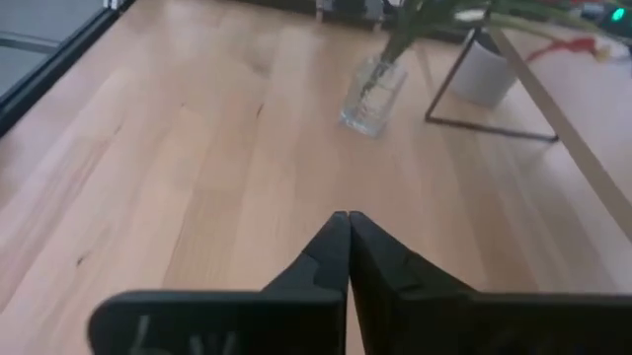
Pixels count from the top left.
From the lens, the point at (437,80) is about 50 cm away.
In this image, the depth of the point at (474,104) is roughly 47 cm.
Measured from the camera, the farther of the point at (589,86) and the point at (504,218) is the point at (504,218).
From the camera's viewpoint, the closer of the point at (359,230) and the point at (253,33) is the point at (359,230).
